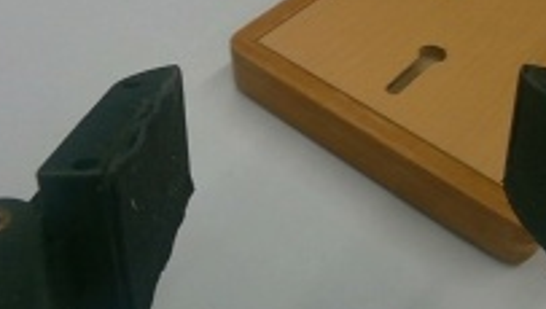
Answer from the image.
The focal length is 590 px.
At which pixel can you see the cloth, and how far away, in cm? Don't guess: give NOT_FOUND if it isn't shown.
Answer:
NOT_FOUND
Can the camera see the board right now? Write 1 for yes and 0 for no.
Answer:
1
